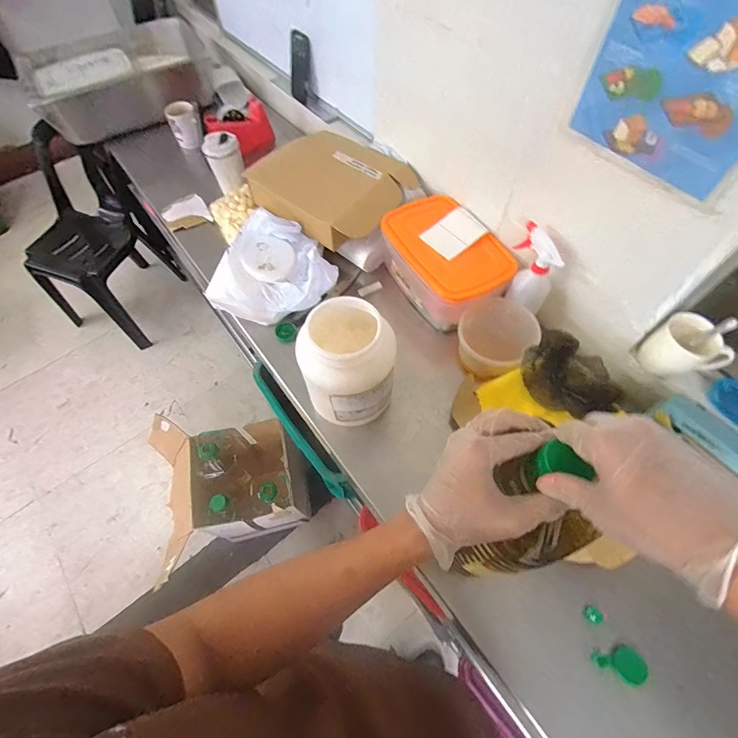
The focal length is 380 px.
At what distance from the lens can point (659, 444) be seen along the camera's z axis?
0.24 metres

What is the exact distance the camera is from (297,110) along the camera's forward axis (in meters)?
1.26

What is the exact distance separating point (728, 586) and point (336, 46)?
50.49 inches

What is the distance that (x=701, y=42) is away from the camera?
1.330 feet

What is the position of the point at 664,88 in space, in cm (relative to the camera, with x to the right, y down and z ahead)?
(34.8, -33.1, 44.9)

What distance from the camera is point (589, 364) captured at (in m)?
0.62

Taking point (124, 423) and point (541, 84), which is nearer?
point (541, 84)

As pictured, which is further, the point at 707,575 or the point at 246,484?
the point at 246,484

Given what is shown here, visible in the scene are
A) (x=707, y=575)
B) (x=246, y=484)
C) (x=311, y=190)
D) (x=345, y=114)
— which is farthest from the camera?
(x=246, y=484)

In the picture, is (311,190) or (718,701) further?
(311,190)

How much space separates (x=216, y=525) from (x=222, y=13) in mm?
1788

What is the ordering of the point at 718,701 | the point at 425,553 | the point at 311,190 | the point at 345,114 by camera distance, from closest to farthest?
1. the point at 425,553
2. the point at 718,701
3. the point at 311,190
4. the point at 345,114

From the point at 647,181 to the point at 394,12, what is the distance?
0.60 meters

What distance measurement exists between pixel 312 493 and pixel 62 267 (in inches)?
60.84

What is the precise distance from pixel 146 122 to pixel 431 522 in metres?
1.49

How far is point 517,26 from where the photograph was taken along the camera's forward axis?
0.57 meters

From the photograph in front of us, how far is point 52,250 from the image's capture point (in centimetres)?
185.7

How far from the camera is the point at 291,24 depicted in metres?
1.07

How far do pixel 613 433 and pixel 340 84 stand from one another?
1186 millimetres

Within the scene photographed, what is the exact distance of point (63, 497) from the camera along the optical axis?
161.8 cm

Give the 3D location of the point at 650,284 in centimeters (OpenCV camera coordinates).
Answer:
(43.6, -13.1, 59.1)

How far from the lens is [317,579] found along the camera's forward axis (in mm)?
337

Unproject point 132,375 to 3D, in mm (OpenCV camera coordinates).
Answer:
(-1167, 31, 1884)
